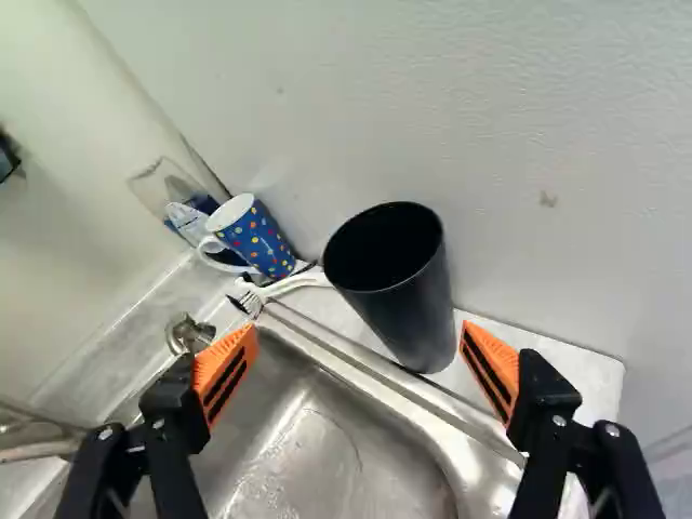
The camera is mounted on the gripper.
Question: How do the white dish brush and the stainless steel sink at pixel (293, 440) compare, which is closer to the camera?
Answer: the white dish brush

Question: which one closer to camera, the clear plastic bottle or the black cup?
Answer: the black cup

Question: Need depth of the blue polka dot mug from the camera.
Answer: around 379 mm

